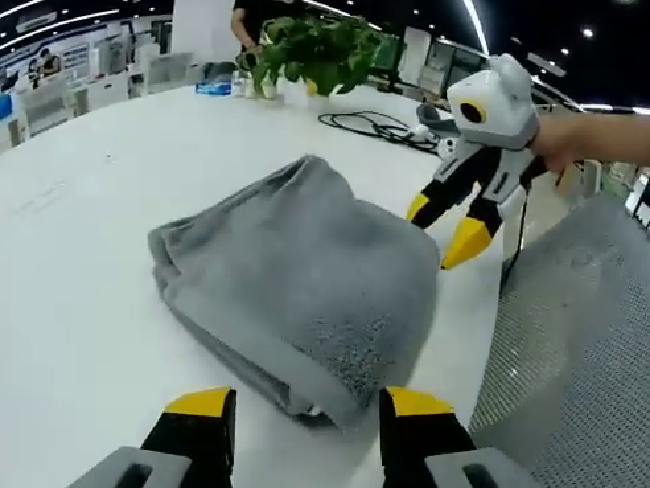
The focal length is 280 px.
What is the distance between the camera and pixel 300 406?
132 millimetres

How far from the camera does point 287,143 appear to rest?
464 mm

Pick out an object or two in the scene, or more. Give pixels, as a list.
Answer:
- white desk (52,286)
- folded grey towel (303,279)

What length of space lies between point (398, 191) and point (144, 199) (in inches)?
13.29

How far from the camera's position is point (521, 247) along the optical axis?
0.305 m

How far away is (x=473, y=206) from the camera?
0.217 metres

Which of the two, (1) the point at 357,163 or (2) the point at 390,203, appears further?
(1) the point at 357,163

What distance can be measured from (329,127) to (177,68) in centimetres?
249.9

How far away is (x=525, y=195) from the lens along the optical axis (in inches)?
7.80

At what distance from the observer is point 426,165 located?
52.0 centimetres

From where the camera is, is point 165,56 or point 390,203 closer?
point 390,203

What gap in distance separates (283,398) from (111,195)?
0.319 m

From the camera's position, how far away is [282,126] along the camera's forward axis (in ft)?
1.798

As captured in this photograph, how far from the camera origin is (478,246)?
20.9 centimetres

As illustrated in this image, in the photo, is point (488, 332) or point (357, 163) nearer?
point (488, 332)

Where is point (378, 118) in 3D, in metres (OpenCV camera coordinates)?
(0.160, -0.379, 0.772)

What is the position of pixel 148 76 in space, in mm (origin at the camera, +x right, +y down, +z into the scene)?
(-1583, -1570, 1831)

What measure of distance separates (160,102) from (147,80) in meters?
1.929
